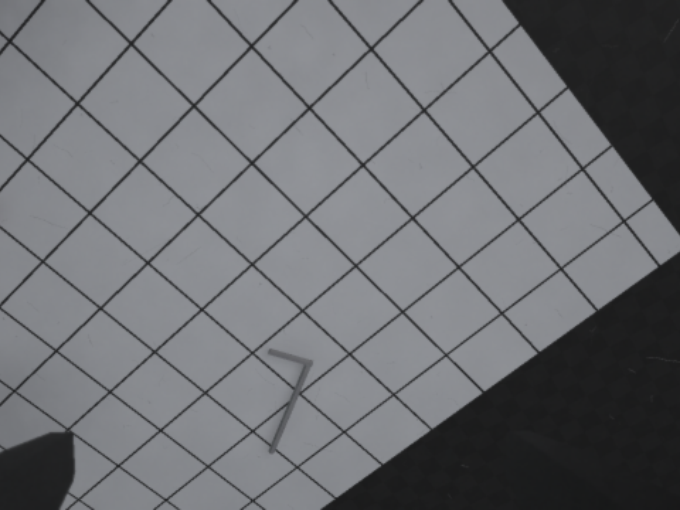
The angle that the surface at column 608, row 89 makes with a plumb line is 90°.
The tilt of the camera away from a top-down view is 24°.
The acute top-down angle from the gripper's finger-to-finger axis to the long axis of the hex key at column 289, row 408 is 71°.
